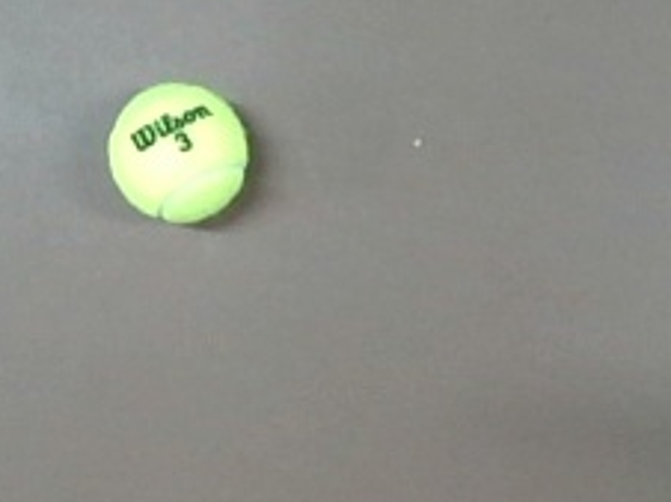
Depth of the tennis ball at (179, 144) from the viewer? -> Maybe 56.5 cm.
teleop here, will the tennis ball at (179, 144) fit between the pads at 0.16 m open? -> yes
